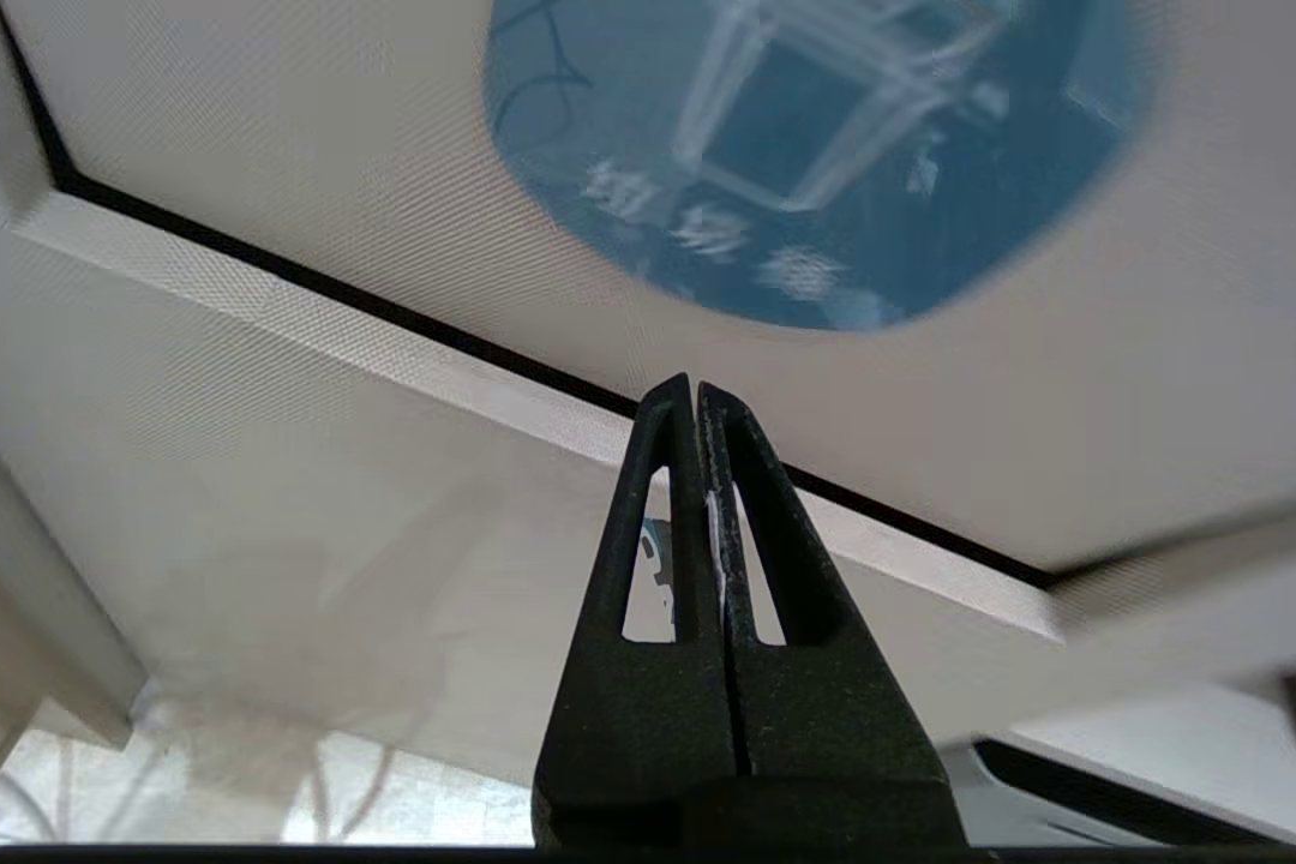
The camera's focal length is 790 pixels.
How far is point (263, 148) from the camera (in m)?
0.139
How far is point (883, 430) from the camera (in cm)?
17.8
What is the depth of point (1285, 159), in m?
0.104
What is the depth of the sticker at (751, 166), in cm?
12.0
